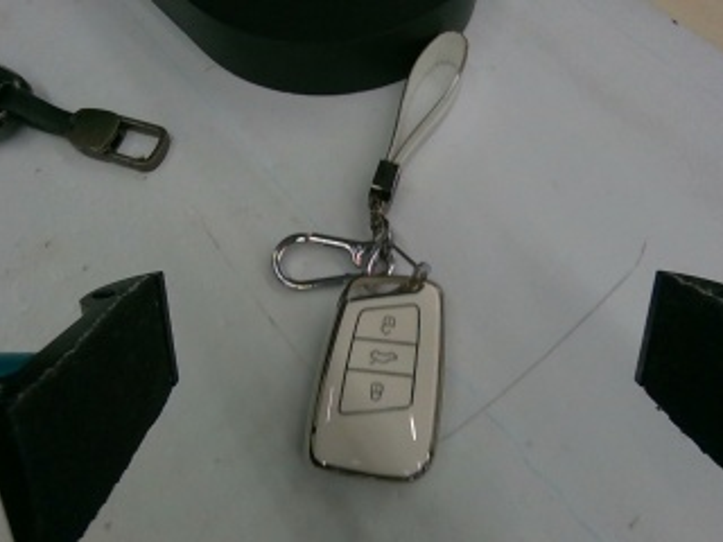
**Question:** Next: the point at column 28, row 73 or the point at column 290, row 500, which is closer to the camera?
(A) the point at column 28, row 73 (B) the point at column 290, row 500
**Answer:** (B)

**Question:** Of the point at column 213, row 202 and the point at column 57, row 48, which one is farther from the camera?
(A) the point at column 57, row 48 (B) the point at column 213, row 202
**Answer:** (A)

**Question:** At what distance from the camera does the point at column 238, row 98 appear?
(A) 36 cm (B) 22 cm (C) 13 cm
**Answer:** (B)

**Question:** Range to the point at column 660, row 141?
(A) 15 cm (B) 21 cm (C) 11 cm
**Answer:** (B)

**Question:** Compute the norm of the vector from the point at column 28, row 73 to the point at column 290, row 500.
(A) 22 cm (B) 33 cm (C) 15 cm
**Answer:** (A)

